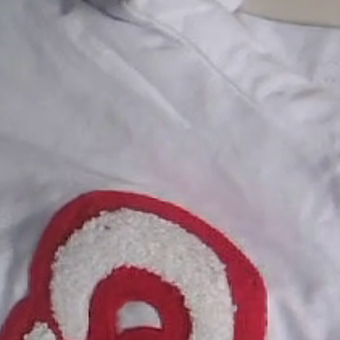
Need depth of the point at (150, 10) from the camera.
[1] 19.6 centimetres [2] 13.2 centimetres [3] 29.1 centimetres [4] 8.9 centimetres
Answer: 3
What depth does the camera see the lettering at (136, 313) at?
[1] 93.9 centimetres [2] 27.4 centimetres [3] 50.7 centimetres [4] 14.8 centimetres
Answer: 2
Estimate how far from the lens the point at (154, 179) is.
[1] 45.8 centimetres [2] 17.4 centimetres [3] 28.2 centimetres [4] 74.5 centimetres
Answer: 3
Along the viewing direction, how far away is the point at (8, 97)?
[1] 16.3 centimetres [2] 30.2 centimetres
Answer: 2
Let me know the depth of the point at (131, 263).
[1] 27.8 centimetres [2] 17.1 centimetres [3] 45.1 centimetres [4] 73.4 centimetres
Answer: 1
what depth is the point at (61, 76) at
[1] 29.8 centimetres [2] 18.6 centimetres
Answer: 1
